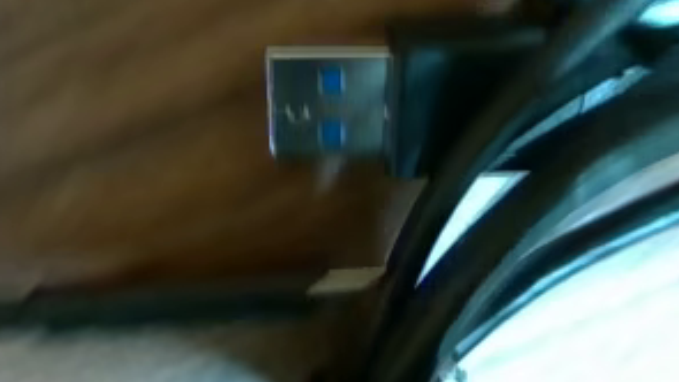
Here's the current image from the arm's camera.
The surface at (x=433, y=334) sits 8.5 cm from the camera.
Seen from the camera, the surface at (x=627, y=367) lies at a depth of 10.4 cm.
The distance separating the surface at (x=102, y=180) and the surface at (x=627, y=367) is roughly 7.4 cm.
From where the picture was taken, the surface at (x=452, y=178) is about 8.0 cm away.
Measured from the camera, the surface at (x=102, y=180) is 8.3 cm away.
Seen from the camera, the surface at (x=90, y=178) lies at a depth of 8.3 cm.
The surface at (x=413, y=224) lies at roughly 8.3 cm from the camera.
